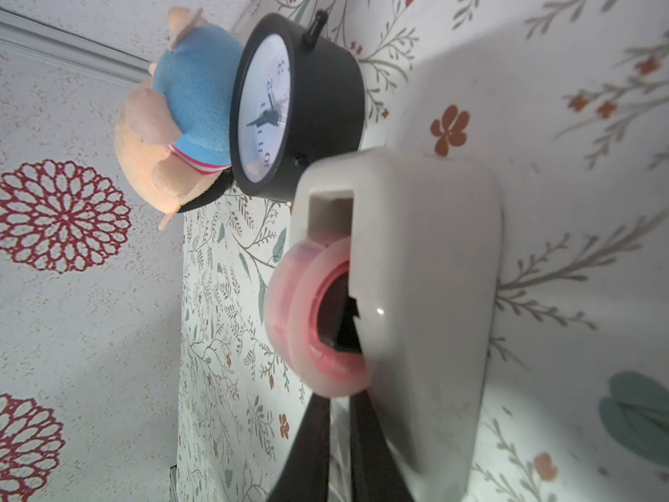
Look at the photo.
[request] depth of the beige tape dispenser near (419, 283)
[A] 16 mm
[B] 73 mm
[C] 35 mm
[reply] [B]
[request] I need to know which of the pink-cored roll near (306, 321) and the surface at (18, 19) is farther from the camera.
[A] the surface at (18, 19)
[B] the pink-cored roll near (306, 321)
[reply] [A]
[request] What is the Euclidean distance between the beige tape dispenser near (419, 283) and the pink-cored roll near (306, 321)?
[reply] 31 mm
[request] Give me the difference in range between the surface at (132, 378) and the surface at (634, 213), the first being farther.
[A] 2358 mm
[B] 222 mm
[C] 487 mm
[D] 1072 mm
[reply] [C]
[request] Next, the distance between the surface at (553, 40) and the surface at (18, 19).
[A] 412 mm
[B] 621 mm
[reply] [B]
[request] Looking at this photo, is the surface at (648, 479) farther from the camera than the surface at (513, 403)?
[A] Yes
[B] No
[reply] [B]
